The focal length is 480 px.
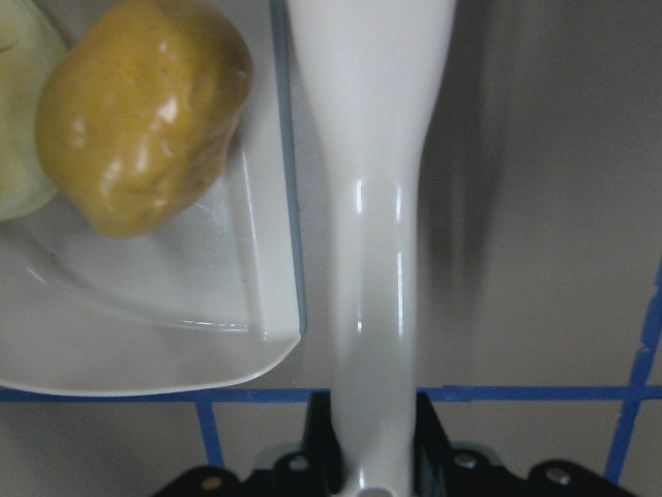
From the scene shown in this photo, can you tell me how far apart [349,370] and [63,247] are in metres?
0.18

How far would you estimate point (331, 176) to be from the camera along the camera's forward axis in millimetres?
125

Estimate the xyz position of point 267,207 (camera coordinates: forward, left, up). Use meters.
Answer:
(0.220, 0.032, 0.017)

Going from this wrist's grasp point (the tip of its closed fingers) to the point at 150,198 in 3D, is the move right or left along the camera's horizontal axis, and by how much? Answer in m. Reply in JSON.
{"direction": "left", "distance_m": 0.075}

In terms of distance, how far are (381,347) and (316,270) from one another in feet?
0.37

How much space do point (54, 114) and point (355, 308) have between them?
11.9cm

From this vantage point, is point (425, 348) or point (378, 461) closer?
point (378, 461)

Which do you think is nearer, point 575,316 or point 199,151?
point 199,151

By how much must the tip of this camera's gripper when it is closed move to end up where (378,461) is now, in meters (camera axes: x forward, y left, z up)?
(-0.032, 0.000, 0.002)

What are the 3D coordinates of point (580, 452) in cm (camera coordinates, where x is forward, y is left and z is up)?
(27.9, -14.3, -12.2)

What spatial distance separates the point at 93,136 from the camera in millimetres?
154

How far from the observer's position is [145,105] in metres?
0.15

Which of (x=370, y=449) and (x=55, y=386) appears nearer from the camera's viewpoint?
(x=370, y=449)

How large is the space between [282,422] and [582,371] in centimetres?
17.0

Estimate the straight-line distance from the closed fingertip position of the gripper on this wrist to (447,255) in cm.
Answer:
9.8

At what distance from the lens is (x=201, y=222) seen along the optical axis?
8.90 inches

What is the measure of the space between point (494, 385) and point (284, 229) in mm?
144

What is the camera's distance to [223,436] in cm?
29.2

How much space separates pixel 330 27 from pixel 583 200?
0.498 ft

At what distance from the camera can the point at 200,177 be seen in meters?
0.17

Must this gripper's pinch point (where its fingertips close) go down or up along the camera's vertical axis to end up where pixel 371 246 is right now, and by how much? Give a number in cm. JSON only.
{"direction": "up", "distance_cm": 6.0}

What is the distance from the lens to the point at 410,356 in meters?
0.13

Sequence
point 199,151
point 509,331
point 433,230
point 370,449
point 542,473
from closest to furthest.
point 542,473 < point 370,449 < point 199,151 < point 433,230 < point 509,331

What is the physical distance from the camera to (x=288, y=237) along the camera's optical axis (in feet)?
0.74

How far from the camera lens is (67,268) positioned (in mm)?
243

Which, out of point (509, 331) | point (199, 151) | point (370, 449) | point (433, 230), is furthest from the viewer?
point (509, 331)

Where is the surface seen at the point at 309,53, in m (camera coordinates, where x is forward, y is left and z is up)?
(0.120, 0.007, 0.048)
